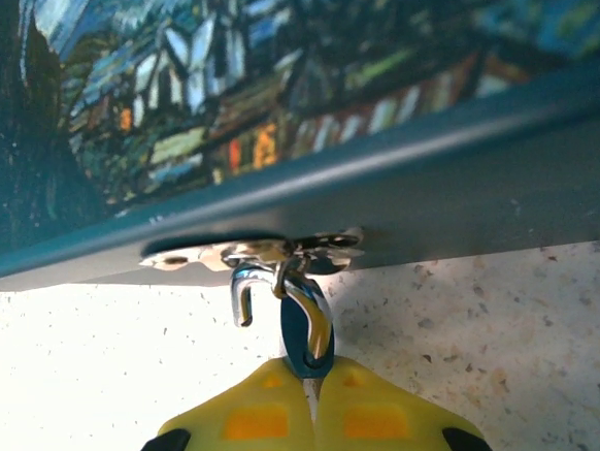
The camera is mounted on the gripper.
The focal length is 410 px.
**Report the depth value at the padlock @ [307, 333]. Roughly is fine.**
That's 9cm.

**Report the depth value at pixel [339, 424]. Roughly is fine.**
That's 6cm.

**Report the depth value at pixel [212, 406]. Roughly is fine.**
That's 7cm.

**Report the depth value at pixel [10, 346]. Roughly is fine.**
That's 25cm.

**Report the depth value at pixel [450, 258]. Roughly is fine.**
That's 10cm.

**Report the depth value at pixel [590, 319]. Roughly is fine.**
That's 8cm.

